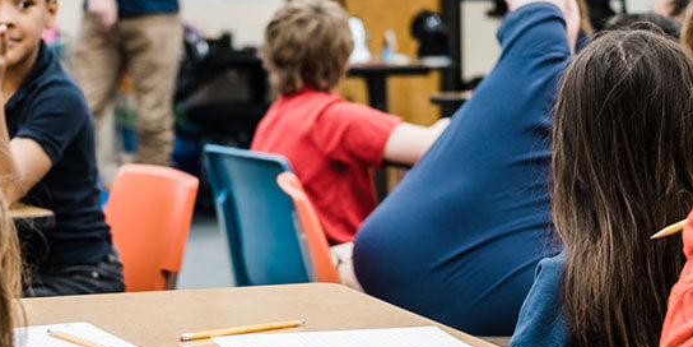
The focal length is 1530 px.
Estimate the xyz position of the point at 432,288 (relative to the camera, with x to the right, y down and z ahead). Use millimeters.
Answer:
(149, 200, 2673)

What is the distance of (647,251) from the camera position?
1.87 metres

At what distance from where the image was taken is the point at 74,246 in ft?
10.6

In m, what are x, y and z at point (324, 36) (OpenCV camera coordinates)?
(-0.05, -0.33, 3.74)

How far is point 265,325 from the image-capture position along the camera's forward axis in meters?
2.03

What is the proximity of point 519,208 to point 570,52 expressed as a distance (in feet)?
0.89

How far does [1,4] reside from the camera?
10.9ft

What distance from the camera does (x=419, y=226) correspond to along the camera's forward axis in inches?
104

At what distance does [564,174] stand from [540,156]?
1.97 ft

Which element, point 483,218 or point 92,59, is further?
point 92,59

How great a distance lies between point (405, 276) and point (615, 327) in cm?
88

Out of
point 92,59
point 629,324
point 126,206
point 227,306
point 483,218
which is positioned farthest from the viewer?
point 92,59

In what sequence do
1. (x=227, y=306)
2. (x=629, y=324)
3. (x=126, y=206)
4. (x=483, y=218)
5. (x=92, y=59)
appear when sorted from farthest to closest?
1. (x=92, y=59)
2. (x=126, y=206)
3. (x=483, y=218)
4. (x=227, y=306)
5. (x=629, y=324)

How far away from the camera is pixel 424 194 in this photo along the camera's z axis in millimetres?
2631

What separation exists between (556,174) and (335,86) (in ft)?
6.28

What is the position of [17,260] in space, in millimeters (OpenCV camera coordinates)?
(-337, 90, 1560)

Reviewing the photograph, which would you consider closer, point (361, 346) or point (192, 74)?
point (361, 346)

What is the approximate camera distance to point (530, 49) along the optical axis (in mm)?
2482

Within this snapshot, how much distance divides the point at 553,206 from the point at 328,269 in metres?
0.99

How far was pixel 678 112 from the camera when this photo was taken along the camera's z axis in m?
1.92

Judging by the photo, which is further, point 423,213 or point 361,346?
point 423,213

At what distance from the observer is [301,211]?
290cm

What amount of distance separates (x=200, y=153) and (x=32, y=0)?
424 centimetres
